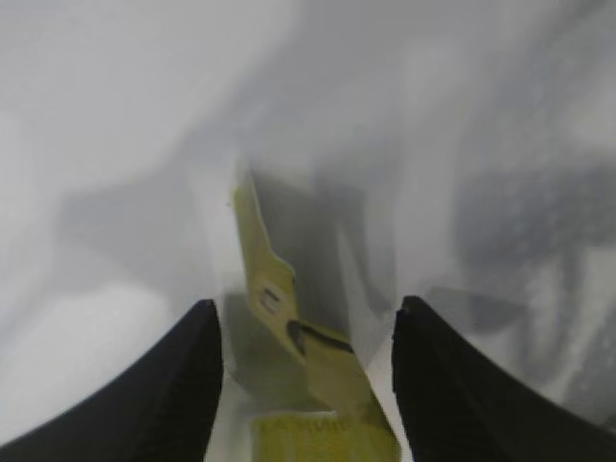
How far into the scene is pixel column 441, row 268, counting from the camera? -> 128mm
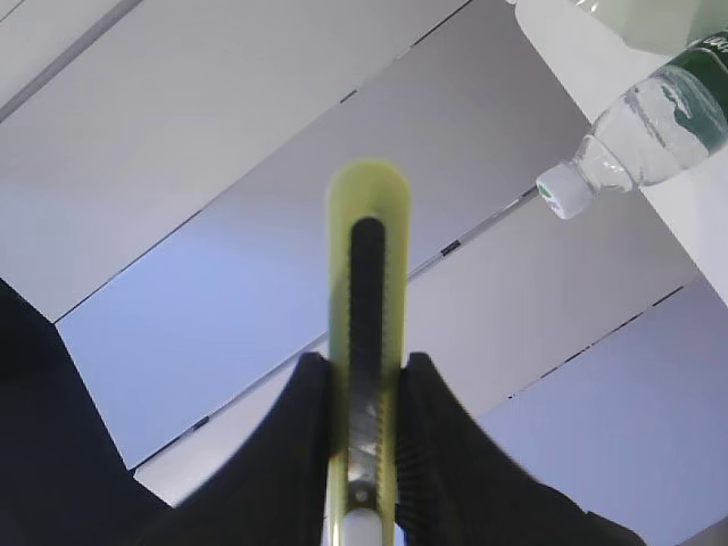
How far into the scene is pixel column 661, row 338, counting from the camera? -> 1366mm
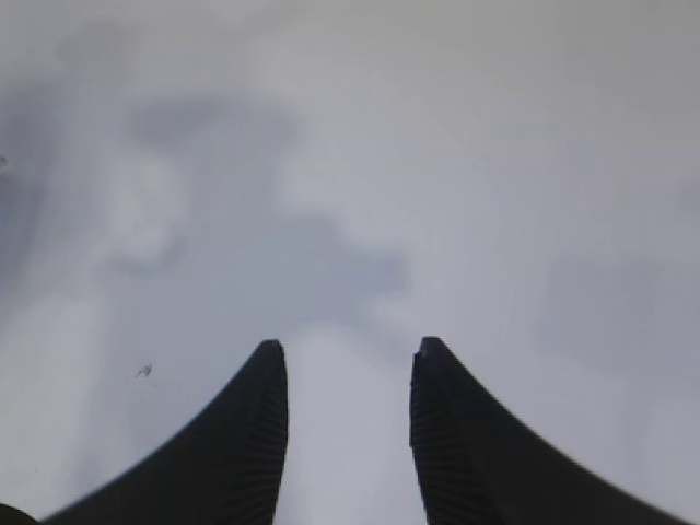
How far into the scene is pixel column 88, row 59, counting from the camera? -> 317mm
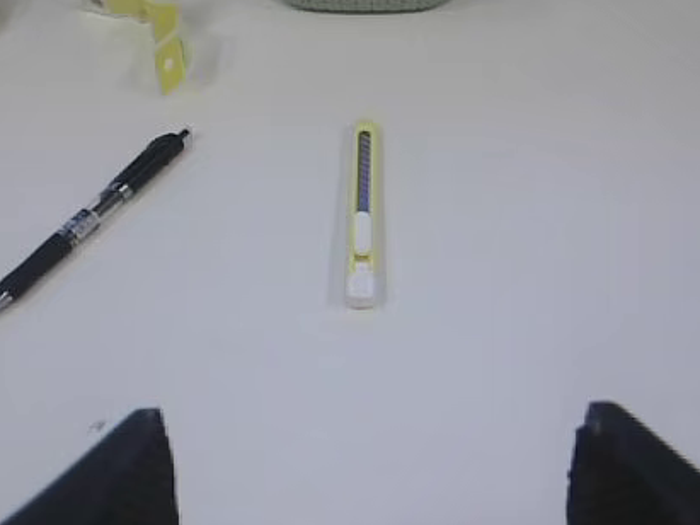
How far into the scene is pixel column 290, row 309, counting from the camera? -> 401mm
